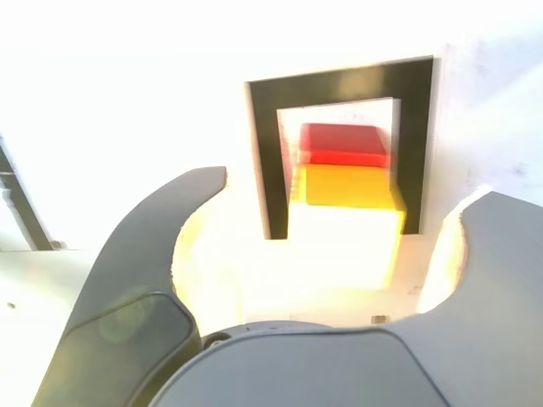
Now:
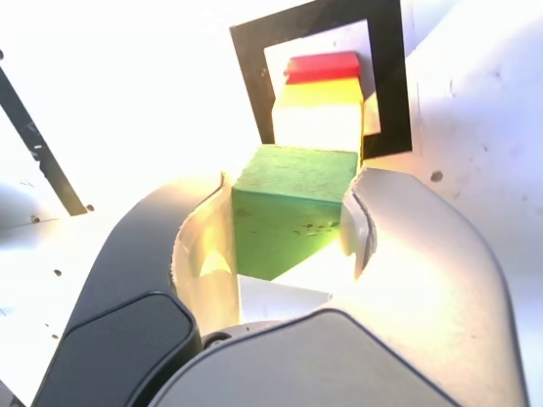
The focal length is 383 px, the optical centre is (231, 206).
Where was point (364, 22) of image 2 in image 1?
[390, 99]
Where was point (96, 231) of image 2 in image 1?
[62, 269]
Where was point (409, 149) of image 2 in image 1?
[416, 232]
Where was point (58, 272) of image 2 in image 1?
[12, 306]
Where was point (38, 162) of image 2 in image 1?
[2, 190]
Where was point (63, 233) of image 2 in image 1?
[23, 266]
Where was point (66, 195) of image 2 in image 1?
[32, 227]
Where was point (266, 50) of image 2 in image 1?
[279, 112]
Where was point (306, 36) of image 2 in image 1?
[326, 104]
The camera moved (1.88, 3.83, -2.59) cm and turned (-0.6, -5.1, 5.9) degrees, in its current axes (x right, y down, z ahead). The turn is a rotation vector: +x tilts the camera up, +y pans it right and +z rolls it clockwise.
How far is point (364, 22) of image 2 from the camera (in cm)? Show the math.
Same point in image 1: (390, 99)
Lens distortion: small
Without the rotation = (390, 99) rotated by (0.6, 5.1, -5.9) degrees = (419, 72)
Shift in x = 419 - 364 = 55 px
Pixels from centre = 419 - 231 = 188 px
Depth = (focal length * move right - pixels from centre * move ahead) / shift = (383 * 1.88 - 188 * (-2.59)) / 55 = (720.04 - (-486.92)) / 55 = 1206.96 / 55 = 21.9 cm
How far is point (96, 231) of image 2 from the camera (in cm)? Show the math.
Same point in image 1: (62, 269)
Lens distortion: small
Without the rotation = (62, 269) rotated by (0.6, 5.1, -5.9) degrees = (108, 278)
Shift in y = 278 - 231 = 47 px
Pixels from centre = 278 - 206 = 72 px
Depth = (focal length * move down - pixels from centre * move ahead) / shift = (383 * 3.83 - 72 * (-2.59)) / 47 = (1466.89 - (-186.48)) / 47 = 1653.37 / 47 = 35.2 cm
